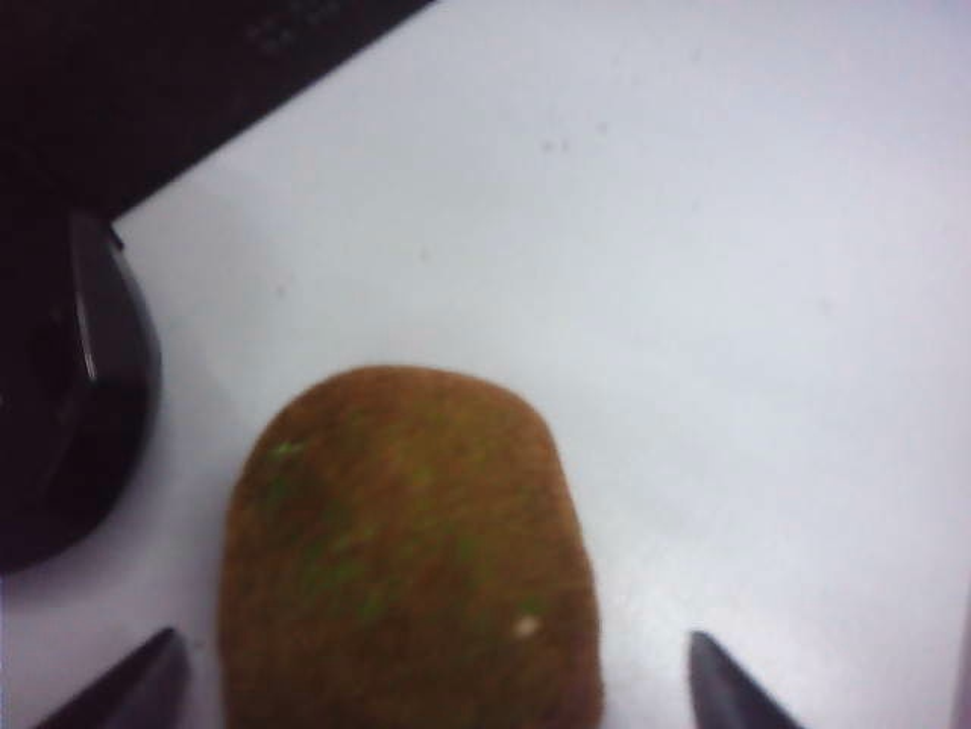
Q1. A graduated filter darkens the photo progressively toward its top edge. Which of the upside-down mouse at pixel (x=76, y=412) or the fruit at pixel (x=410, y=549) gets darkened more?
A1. the upside-down mouse

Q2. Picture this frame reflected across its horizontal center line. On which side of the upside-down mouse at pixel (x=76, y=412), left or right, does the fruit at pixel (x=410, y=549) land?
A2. right

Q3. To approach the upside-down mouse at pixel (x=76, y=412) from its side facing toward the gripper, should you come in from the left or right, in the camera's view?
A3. right

